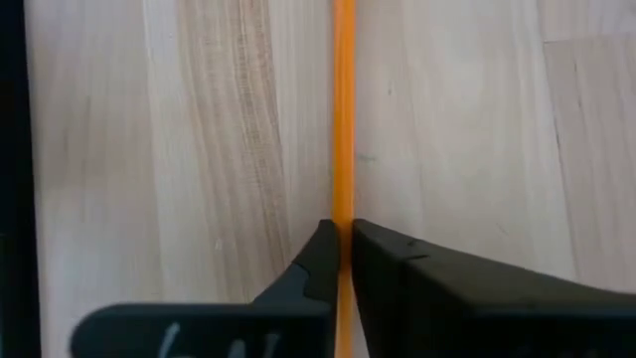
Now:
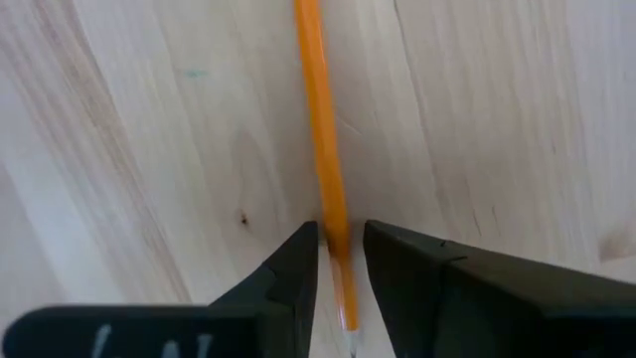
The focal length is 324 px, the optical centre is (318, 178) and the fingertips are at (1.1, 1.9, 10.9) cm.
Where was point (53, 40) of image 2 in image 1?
[246, 106]
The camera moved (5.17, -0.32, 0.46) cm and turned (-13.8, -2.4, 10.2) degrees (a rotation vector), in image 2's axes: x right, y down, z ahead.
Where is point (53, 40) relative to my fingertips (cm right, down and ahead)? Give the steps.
Same point in image 1: (246, 106)
Lens distortion: small
With the camera's turn undone = (246, 106) rotated by (13.8, 2.4, -10.2) degrees = (235, 34)
Disparity in x = 235 − 53 = 182 px
Pixels from centre = 235 − 318 = -83 px
Depth = (focal length × move right − pixels from centre × move ahead) ÷ disparity = (324 × 5.17 − (-83) × 0.46) ÷ 182 = (1675.08 − (-38.18)) ÷ 182 = 1713.26 ÷ 182 = 9.4 cm
Right of the camera ≈ -7.9 cm
Down from the camera ≈ -4.1 cm
Offset = (right, down, depth) − fingertips = (-7.9, -4.1, 9.4) − (1.1, 1.9, 10.9) = (-9.0, -6.0, -1.5) cm
Between the fingers? no
